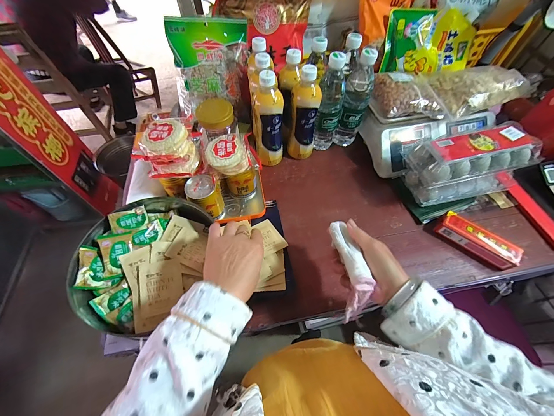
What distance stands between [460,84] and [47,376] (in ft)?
6.120

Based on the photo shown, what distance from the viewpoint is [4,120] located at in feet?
2.582

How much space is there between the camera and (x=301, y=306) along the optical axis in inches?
16.35

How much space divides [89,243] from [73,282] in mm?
63

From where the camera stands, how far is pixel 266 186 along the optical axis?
0.535 m

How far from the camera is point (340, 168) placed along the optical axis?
1.879 ft

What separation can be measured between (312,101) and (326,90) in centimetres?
5.4

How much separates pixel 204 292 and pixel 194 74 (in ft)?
1.619

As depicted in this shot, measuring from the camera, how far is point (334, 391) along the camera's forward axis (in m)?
0.193

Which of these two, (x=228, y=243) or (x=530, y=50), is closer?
(x=228, y=243)

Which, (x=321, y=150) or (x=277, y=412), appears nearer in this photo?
(x=277, y=412)

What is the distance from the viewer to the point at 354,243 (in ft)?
1.143

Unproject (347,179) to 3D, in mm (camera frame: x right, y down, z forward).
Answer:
(165, -68, 557)

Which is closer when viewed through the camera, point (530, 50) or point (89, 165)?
point (530, 50)

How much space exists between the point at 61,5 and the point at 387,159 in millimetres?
1666

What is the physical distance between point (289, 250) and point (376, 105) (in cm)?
37.4

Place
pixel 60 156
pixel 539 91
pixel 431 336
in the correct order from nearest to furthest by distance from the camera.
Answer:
pixel 431 336 < pixel 539 91 < pixel 60 156

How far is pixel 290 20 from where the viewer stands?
0.531 metres

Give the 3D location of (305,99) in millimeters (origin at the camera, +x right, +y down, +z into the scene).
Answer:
(56, -210, 461)

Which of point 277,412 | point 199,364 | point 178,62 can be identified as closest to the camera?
point 277,412

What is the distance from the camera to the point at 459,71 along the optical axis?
53.0cm

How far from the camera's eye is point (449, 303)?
29.1 cm

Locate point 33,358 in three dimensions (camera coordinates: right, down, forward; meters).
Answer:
(-1.083, 0.669, 1.058)
